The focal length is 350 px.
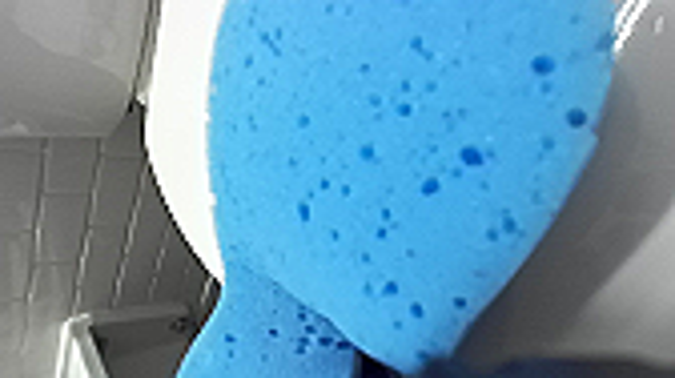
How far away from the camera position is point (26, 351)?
753mm

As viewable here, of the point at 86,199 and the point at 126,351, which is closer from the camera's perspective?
the point at 86,199

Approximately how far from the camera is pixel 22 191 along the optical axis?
59.6 cm

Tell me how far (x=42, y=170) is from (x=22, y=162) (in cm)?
3.0

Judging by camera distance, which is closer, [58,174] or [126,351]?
[58,174]

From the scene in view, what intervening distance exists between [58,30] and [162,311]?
747 millimetres

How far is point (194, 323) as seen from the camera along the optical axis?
3.393 feet

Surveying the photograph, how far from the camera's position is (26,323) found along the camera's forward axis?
2.366ft

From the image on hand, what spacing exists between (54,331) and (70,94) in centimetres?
63.1

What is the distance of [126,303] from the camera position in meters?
0.86

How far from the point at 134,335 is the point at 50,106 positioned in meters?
0.68

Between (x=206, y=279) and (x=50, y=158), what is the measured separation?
51.6 centimetres

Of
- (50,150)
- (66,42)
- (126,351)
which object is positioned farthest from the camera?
(126,351)

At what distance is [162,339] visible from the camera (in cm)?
95.7

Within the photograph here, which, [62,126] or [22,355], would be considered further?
[22,355]

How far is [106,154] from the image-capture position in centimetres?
65.2

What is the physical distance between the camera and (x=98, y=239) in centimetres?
72.7

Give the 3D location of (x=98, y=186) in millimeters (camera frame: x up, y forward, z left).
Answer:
(10, 672, 442)

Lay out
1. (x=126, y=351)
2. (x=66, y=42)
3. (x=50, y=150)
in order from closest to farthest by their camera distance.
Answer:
(x=66, y=42) → (x=50, y=150) → (x=126, y=351)

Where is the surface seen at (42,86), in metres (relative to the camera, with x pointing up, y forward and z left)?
(0.121, 0.399, 0.327)

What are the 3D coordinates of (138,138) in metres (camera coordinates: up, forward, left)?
(0.103, 0.675, 0.365)

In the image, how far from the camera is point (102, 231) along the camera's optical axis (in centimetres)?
72.3

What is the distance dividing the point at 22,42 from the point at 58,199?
0.36 metres
